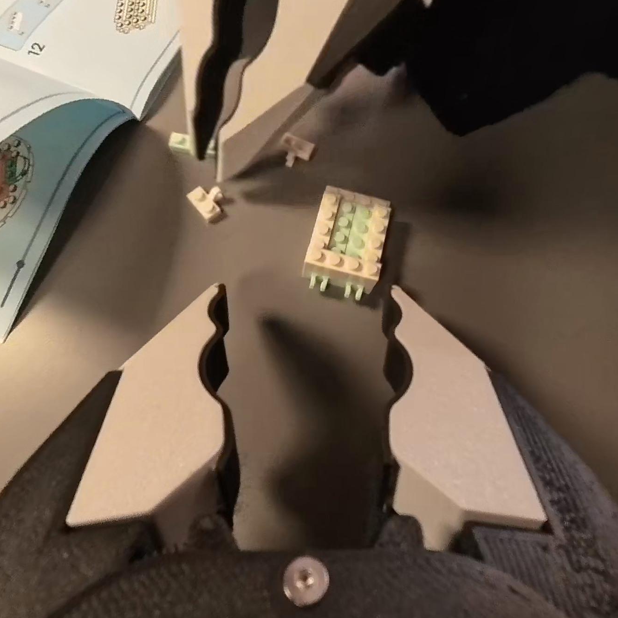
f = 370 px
> i need the depth for point (564, 120)
A) 21 centimetres
B) 62 centimetres
C) 30 centimetres
D) 43 centimetres
A)
> I'd like to know the distance between point (99, 20) and point (120, 600).
A) 17 centimetres
B) 41 centimetres
C) 11 centimetres
D) 26 centimetres
D)
> Camera-to-point (120, 600) range?
A) 5 centimetres
B) 2 centimetres
A)
> Find the distance between point (190, 417) and the camera.
A) 15 centimetres
B) 4 centimetres
C) 30 centimetres
D) 8 centimetres
D)
> which is deeper point (99, 20) or point (246, 145)
A) point (246, 145)
B) point (99, 20)
B)
> How far away from the viewer does point (165, 252) sit?
A) 17 centimetres
B) 9 centimetres
C) 32 centimetres
D) 5 centimetres
A)
> What depth would a depth sensor at the camera report for point (193, 172)?
A) 19 centimetres
B) 10 centimetres
C) 5 centimetres
A)
